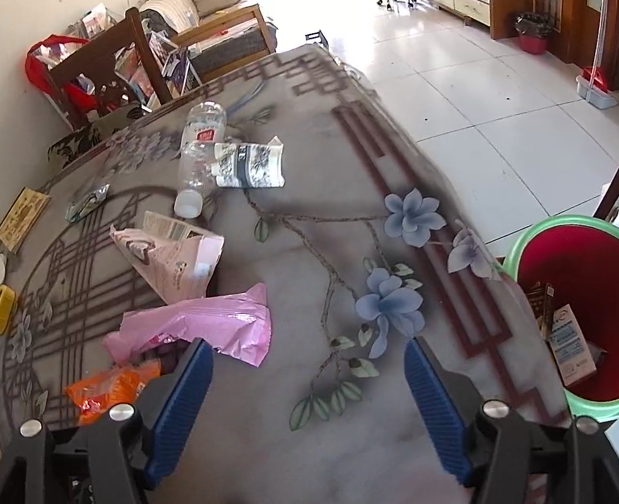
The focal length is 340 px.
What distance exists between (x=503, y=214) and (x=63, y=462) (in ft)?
4.333

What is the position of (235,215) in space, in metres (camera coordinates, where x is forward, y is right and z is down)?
(0.371, -0.082, -0.041)

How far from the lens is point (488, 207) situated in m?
1.141

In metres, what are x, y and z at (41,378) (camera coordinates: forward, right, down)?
(0.324, -0.355, 0.167)

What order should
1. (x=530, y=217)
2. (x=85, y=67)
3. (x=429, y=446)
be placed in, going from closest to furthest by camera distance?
(x=429, y=446), (x=85, y=67), (x=530, y=217)

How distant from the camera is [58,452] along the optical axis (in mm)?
56

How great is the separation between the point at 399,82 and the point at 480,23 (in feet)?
4.057

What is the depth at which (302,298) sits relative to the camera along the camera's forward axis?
292mm

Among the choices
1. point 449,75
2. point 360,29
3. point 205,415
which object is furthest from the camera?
point 360,29

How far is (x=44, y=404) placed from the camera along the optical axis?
11.87 inches

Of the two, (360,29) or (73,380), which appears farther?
(360,29)

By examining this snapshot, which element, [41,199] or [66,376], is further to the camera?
[41,199]

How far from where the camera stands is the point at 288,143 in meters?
0.416

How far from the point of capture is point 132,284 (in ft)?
1.185

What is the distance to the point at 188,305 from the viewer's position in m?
0.259

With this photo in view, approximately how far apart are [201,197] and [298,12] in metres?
3.528

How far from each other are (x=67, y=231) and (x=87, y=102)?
0.744 metres

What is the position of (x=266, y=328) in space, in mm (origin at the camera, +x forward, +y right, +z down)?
(269, -35, 62)

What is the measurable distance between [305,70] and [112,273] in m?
0.439

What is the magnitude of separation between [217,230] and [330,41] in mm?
2526

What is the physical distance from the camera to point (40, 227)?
53.1 centimetres

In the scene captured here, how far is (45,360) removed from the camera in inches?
13.36

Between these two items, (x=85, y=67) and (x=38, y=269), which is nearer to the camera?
(x=38, y=269)
